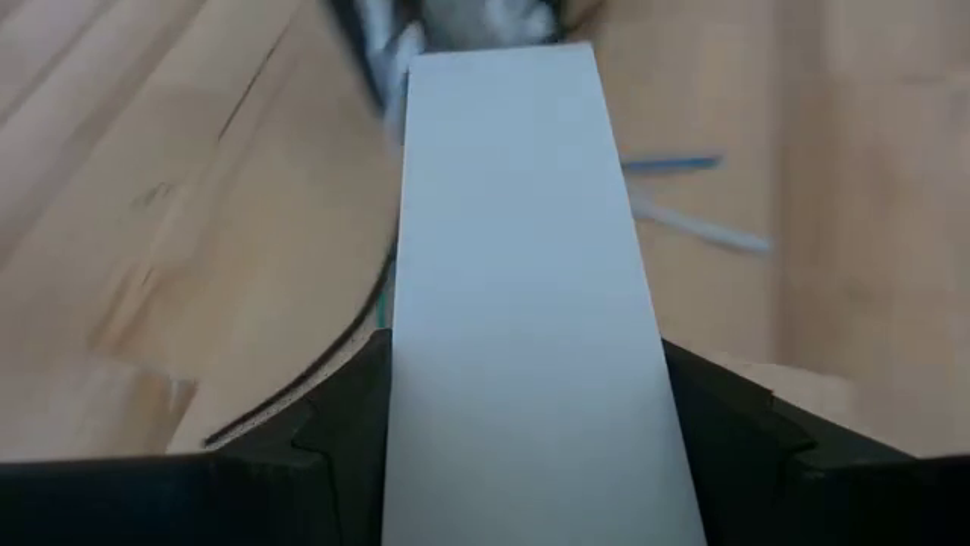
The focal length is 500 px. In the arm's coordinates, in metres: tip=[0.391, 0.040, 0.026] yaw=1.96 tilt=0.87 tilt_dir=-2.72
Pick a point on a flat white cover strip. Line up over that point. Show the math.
Flat white cover strip: pixel (522, 288)
Where the gripper would land: (530, 358)
Error right in the image ~ -0.002 m
Error up in the image ~ 0.007 m
Image right, in the arm's axes = (cos(yaw), sin(yaw)) = (cos(1.96), sin(1.96)) = (-0.379, 0.925)
Image up, in the arm's axes = (-sin(yaw), cos(yaw)) = (-0.925, -0.379)
Move = error right * image right + error up * image up = -0.002 * (-0.379, 0.925) + 0.007 * (-0.925, -0.379) = (-0.006, -0.005) m
New position = tip + move = (0.391, 0.040) + (-0.006, -0.005) = (0.385, 0.035) m
Distance to move = sqrt((-0.006)**2 + (-0.005)**2) = 0.008 m
Lined up before the move (within 0.02 m)? 0.008 < 0.02, so yes
